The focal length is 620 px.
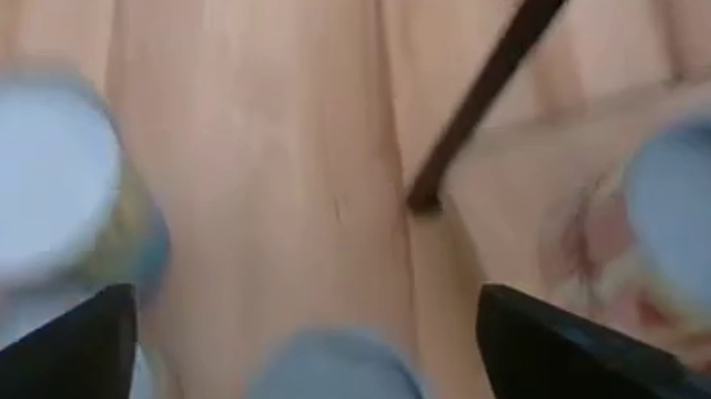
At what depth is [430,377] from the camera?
0.863ft

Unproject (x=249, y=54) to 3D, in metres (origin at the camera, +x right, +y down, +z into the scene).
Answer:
(-0.053, -0.073, 0.304)

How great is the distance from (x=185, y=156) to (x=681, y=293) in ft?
0.650

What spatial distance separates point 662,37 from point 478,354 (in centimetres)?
19.6

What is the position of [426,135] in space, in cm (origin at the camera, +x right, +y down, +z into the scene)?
(3.2, -3.0, 30.2)

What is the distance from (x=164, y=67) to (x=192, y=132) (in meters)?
0.039

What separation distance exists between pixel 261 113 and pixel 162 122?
4.8 centimetres

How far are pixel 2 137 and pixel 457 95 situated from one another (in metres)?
0.210

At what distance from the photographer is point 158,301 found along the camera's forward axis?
25.5 centimetres

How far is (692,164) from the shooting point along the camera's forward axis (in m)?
0.206

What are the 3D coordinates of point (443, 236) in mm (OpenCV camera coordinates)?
(38, 17, 286)

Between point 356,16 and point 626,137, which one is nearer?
point 626,137

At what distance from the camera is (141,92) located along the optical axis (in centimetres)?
28.8

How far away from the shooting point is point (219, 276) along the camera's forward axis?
0.863ft

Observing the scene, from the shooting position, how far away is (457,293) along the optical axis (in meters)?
0.277

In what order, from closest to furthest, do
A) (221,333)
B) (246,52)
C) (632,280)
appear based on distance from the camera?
(632,280)
(221,333)
(246,52)

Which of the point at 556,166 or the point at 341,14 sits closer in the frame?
the point at 556,166

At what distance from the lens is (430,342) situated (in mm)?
268

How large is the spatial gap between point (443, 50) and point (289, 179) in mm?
105

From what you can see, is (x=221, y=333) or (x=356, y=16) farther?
(x=356, y=16)

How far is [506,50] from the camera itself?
17.8 cm

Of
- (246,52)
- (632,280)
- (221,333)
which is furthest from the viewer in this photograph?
(246,52)

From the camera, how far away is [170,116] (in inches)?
11.24
